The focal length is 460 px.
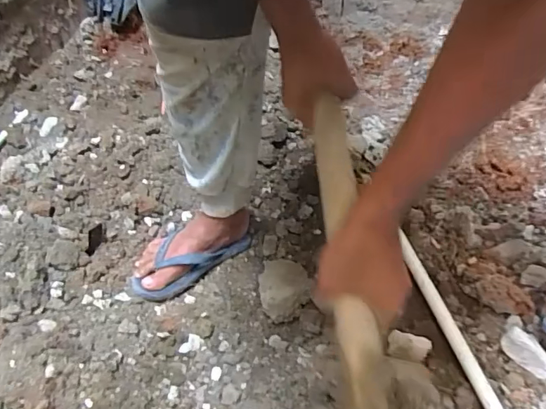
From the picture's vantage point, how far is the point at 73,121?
3.632 feet

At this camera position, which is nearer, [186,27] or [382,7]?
[186,27]

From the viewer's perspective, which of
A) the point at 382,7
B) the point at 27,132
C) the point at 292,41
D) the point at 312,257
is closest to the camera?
the point at 292,41

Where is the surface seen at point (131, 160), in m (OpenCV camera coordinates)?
(-0.305, -0.095, 1.000)

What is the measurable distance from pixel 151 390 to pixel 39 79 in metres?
0.951

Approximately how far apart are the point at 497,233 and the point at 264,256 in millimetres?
420

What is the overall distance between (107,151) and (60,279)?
318 millimetres

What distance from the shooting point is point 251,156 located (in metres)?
0.744

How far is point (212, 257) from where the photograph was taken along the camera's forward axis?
0.874 m

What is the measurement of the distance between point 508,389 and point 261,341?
38.6 cm

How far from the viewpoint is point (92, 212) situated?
3.059 ft

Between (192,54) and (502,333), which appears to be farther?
(502,333)

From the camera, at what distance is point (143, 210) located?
97.2 cm

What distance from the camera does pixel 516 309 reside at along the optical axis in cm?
73.0

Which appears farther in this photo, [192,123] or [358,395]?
[192,123]

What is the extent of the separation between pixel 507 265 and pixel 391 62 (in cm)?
84.0

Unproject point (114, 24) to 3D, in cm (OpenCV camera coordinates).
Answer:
(-49.6, -56.3, 146.2)

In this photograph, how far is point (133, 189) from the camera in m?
0.986

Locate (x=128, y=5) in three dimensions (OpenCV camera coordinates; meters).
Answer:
(-0.443, -0.613, 1.434)

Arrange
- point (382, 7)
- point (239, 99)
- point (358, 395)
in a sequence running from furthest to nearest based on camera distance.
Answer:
point (382, 7) > point (239, 99) > point (358, 395)

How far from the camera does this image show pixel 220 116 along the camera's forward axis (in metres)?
0.677

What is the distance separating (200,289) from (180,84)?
39.4 centimetres

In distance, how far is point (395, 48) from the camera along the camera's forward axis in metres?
1.432
